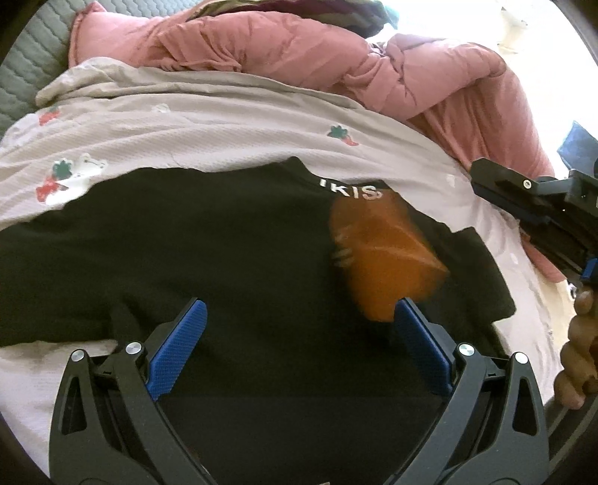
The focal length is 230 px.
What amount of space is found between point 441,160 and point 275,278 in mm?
527

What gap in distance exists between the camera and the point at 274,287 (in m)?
0.161

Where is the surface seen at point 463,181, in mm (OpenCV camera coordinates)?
(418, -143, 464)

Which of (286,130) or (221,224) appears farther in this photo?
(286,130)

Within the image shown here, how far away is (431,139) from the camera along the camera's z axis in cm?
51.5

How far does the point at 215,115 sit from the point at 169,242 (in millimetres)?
245

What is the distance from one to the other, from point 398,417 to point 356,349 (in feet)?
0.210

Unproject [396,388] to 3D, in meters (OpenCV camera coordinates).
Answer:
(0.071, 0.110, 0.130)

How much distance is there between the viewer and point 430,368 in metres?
0.068

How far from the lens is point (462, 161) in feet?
1.613

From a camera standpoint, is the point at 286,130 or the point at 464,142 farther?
the point at 464,142

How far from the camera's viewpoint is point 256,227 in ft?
0.627

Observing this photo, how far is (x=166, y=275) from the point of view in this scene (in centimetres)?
13.7

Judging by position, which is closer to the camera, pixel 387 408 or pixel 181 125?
pixel 387 408

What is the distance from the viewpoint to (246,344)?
12.8 cm

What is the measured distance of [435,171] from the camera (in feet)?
1.421

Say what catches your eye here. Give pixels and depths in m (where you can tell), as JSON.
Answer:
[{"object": "orange cuff", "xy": [381, 257]}, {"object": "black sweater", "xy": [232, 261], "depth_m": 0.164}]

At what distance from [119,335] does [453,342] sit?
16.6 centimetres
